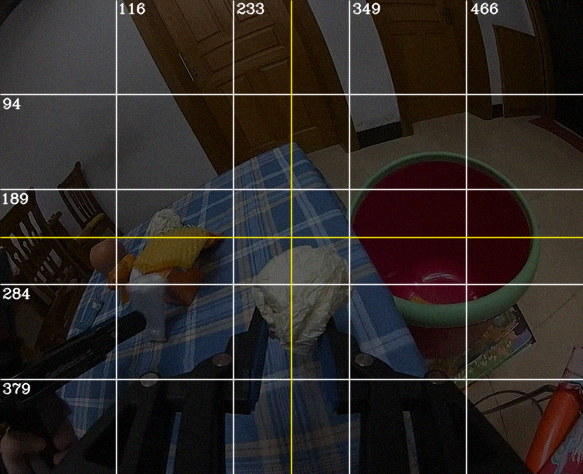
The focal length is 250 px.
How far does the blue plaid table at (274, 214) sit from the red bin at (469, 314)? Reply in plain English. ~237 mm
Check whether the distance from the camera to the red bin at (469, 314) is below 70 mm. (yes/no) No
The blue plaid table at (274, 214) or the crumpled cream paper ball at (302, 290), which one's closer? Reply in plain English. The crumpled cream paper ball is in front.
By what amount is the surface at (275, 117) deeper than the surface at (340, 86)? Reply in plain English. Approximately 317 mm.
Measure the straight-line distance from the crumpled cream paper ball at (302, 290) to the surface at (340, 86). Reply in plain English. I'd say 1572 mm.
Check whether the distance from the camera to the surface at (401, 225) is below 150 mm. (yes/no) No
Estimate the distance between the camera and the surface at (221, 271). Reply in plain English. The surface at (221, 271) sits about 260 mm away.
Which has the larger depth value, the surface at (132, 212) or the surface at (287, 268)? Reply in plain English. I think the surface at (132, 212).
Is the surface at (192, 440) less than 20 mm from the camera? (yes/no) No
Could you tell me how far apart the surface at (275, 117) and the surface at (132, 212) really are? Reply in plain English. They're about 1335 mm apart.
